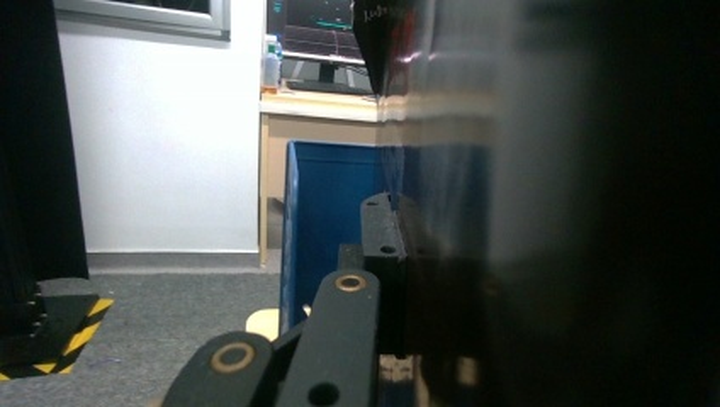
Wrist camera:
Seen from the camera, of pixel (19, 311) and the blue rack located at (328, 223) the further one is pixel (19, 311).
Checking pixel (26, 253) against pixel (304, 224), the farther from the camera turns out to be pixel (26, 253).
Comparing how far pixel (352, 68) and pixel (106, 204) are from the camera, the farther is pixel (352, 68).
